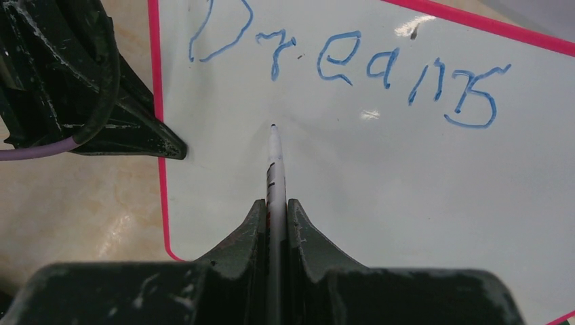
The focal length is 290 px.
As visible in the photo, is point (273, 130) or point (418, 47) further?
point (273, 130)

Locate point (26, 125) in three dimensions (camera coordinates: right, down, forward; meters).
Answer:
(-0.164, -0.025, 0.182)

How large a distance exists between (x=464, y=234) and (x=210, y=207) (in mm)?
214

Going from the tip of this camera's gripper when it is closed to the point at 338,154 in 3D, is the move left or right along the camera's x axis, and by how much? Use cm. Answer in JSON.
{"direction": "right", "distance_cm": 3.9}

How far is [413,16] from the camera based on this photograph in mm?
149

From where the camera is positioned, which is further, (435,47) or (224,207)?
(224,207)

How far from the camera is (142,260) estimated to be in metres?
0.349

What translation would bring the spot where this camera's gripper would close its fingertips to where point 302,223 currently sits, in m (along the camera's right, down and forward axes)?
(0.009, 0.000, -0.046)

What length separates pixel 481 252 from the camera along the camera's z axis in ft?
0.821

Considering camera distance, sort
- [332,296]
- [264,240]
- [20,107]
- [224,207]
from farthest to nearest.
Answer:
[224,207], [20,107], [264,240], [332,296]

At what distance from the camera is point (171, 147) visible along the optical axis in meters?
0.210

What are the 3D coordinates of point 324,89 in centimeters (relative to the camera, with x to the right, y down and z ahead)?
(2.2, -4.5, 17.7)

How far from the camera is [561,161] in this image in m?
0.185

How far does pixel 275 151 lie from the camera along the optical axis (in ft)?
0.541

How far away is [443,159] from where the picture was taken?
7.67 inches

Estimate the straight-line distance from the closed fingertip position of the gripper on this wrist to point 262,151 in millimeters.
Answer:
69

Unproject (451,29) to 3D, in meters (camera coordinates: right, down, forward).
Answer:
(0.084, -0.070, 0.150)

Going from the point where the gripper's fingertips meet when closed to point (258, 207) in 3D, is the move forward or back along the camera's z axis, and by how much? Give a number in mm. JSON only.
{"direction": "back", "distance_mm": 29}

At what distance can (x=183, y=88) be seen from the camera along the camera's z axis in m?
0.189

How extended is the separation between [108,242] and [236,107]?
0.275 m

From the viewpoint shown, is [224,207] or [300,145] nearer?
[300,145]

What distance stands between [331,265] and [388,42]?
0.133 metres

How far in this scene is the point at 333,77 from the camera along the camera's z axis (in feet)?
0.565

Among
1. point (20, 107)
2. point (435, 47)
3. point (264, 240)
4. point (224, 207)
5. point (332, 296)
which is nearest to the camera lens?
point (332, 296)

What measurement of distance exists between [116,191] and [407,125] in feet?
1.124

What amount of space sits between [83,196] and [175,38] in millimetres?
287

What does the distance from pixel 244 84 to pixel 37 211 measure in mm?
343
